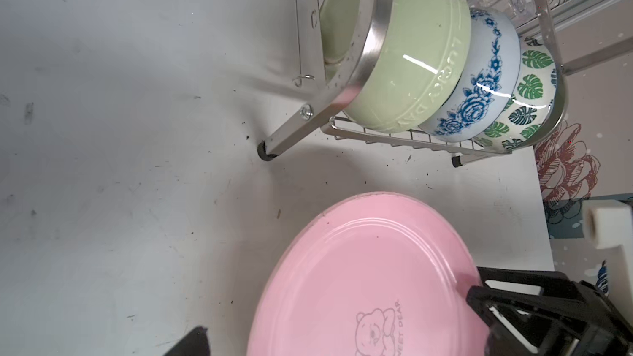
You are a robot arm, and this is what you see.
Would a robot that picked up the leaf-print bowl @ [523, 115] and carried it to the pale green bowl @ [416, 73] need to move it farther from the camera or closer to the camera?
closer
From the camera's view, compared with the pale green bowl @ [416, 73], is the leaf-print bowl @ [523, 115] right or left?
right
